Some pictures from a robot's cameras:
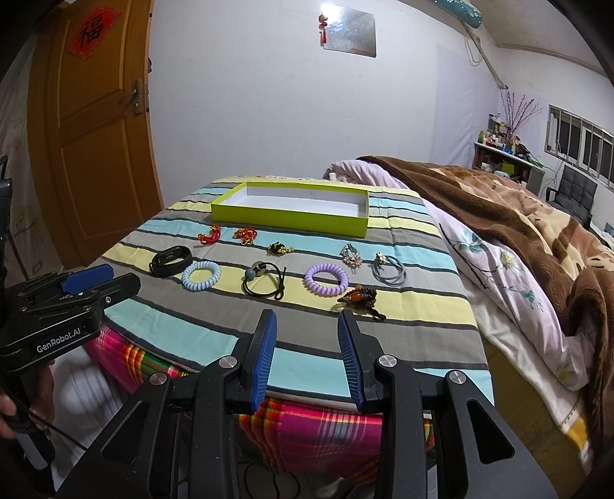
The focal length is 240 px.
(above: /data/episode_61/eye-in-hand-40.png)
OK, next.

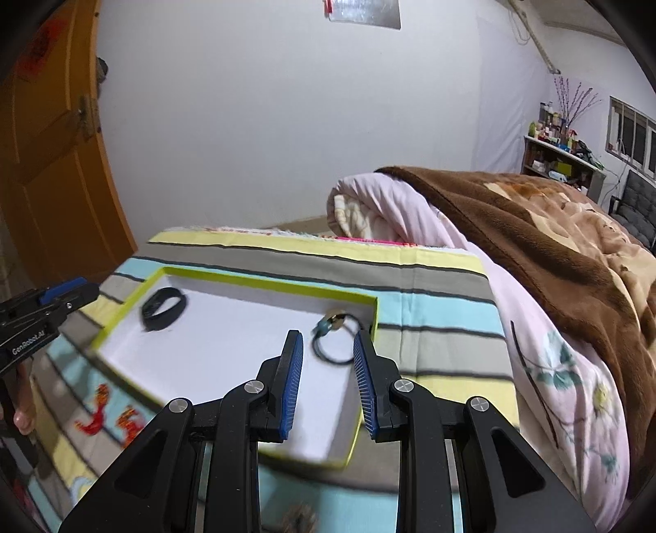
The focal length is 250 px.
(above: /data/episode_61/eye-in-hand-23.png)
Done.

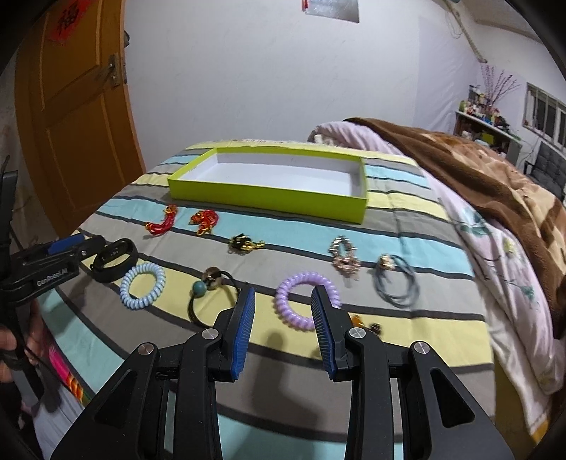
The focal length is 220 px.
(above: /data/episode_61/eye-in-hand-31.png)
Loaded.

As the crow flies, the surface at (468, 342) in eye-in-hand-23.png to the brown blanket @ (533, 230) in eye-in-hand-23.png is 381mm.
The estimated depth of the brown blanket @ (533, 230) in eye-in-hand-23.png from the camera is 389mm.
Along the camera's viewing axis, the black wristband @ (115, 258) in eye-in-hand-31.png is 209mm out.
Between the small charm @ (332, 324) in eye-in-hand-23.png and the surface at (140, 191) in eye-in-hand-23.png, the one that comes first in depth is the small charm @ (332, 324) in eye-in-hand-23.png.
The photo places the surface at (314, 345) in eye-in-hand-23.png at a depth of 225mm.
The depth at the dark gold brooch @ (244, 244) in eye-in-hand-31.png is 213mm.
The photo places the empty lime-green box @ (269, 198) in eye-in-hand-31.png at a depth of 254mm.
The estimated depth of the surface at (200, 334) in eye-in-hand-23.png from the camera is 236mm.
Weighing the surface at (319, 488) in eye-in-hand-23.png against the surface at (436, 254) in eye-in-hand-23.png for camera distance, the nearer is the surface at (319, 488) in eye-in-hand-23.png.
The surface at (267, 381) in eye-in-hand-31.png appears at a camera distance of 120mm.
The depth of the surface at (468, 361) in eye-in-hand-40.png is 172mm.
